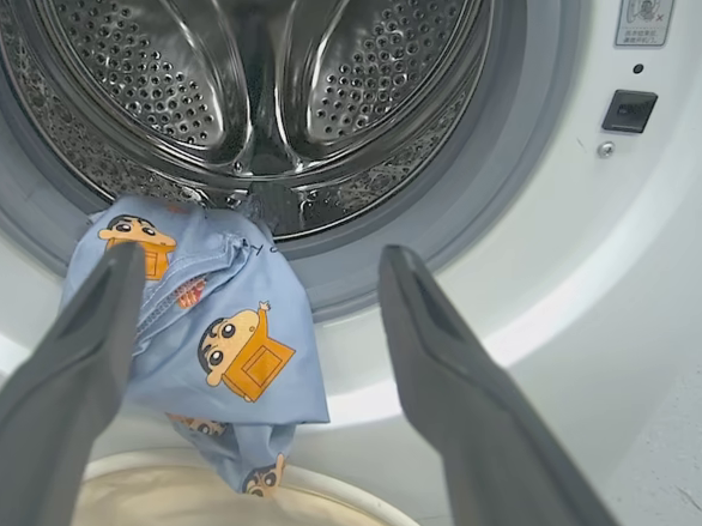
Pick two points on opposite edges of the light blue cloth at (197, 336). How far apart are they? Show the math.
Real size ≈ 12.3 cm
Endpoints: (140, 405), (273, 245)
Apparent size = sqrt((273 - 140)^2 + (405 - 245)^2) = 208 px
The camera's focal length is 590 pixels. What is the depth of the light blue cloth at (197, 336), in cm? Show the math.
Distance from the camera = focal length * real size / apparent size = 590 * 12.3 / 208 = 34.9 cm
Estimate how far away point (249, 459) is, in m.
0.337
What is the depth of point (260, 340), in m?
0.343
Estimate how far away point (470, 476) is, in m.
0.072
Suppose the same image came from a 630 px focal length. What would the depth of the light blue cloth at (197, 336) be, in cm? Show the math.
Distance from the camera = focal length * real size / apparent size = 630 * 12.3 / 208 = 37.3 cm
